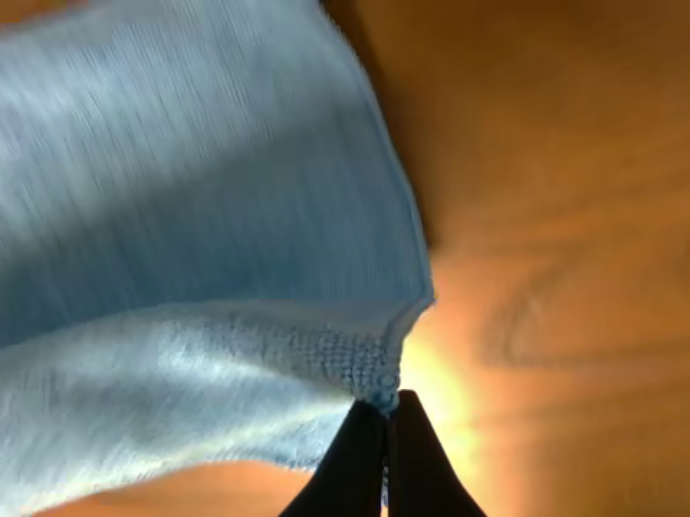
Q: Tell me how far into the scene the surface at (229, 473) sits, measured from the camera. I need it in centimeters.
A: Looks like 24.2 centimeters.
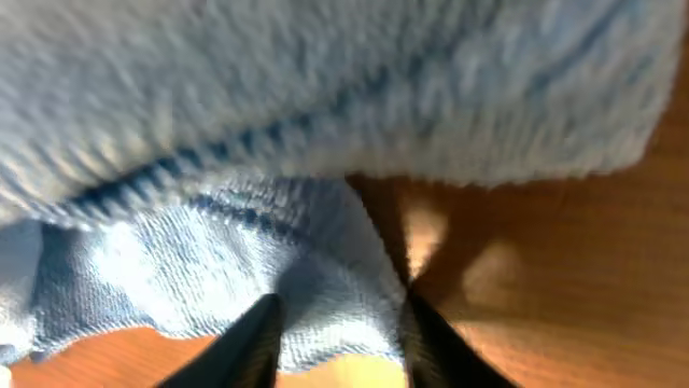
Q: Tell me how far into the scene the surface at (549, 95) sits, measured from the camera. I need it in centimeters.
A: Looks like 6.2 centimeters.
